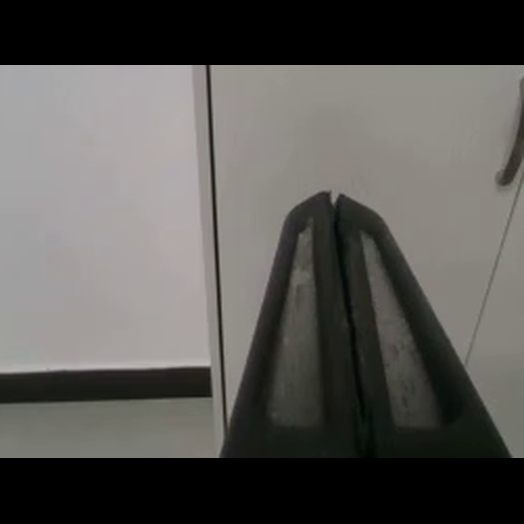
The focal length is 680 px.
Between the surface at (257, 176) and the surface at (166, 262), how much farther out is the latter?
The surface at (166, 262) sits 17.5 inches further back.
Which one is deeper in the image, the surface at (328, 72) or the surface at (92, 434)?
The more distant is the surface at (92, 434).
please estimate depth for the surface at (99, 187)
About 34.5 inches from the camera.
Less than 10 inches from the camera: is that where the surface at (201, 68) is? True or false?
False.
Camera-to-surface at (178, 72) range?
30.5 inches, roughly.
